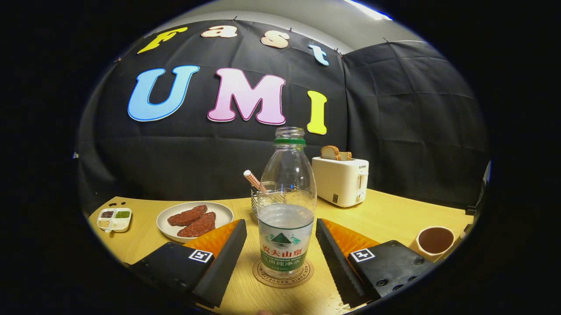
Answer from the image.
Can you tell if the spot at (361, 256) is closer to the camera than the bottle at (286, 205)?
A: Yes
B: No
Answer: A: Yes
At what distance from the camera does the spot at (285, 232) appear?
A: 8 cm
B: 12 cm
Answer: B: 12 cm
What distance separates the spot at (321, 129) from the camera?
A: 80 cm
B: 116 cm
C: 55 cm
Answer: A: 80 cm
